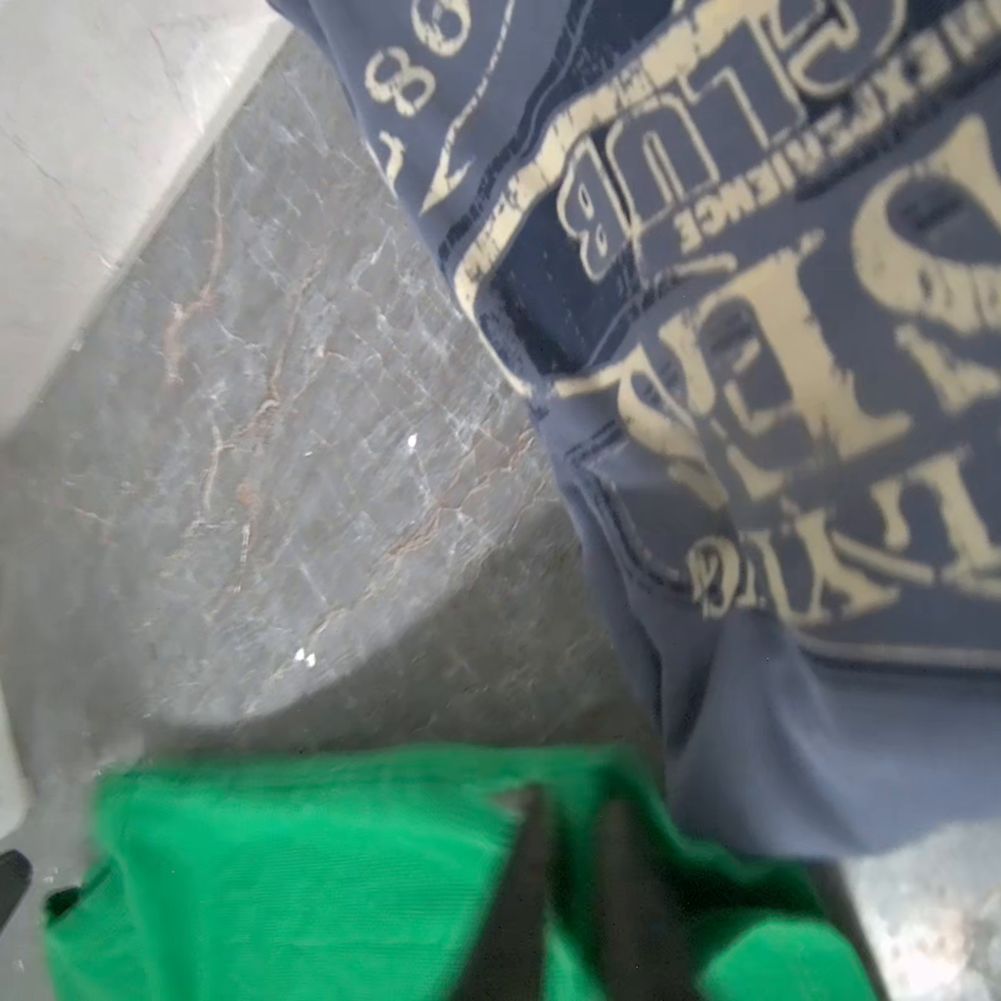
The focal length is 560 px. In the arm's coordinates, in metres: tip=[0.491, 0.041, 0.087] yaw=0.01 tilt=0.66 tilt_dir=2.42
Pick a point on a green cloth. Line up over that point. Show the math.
Green cloth: pixel (302, 877)
Spot straight below the gripper: (673, 713)
Offset right in the image ≈ -0.173 m
Offset up in the image ≈ -0.107 m
Image right, in the arm's axes = (cos(yaw), sin(yaw)) = (cos(0.01), sin(0.01)) = (1.000, 0.010)
Image up, in the arm's axes = (-sin(yaw), cos(yaw)) = (-0.010, 1.000)
Move = offset right * image right + offset up * image up = -0.173 * (1.000, 0.010) + (-0.107) * (-0.010, 1.000) = (-0.172, -0.109) m
Target = tip + move = (0.491, 0.041) + (-0.172, -0.109) = (0.319, -0.068) m
Length of the move = sqrt((-0.172)^2 + (-0.109)^2) = 0.204 m
Lined up before the move (within 0.02 m)? 0.204 >= 0.02, so no
